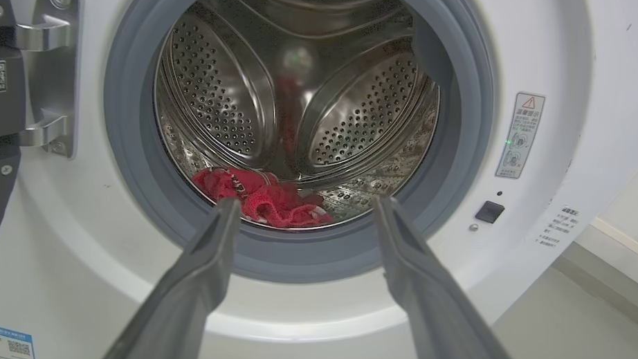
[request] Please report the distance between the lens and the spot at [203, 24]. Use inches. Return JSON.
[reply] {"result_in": 24.3}
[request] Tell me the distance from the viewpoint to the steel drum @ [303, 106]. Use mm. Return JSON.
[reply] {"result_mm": 694}
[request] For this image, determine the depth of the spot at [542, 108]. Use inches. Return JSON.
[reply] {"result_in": 11.9}
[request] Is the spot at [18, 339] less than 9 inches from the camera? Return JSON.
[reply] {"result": false}
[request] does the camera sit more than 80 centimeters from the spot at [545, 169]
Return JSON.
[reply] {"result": false}
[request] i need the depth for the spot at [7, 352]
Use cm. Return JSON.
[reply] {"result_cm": 41.8}
